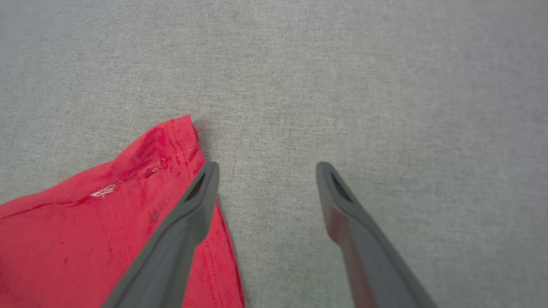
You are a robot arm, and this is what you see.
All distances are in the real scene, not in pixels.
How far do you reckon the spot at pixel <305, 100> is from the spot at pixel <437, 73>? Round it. They're about 10 centimetres apart.
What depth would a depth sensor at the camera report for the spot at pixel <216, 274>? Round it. About 15 centimetres.
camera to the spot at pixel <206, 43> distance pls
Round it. 21 centimetres, roughly.
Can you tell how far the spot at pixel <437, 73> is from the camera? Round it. I'd say 18 centimetres.
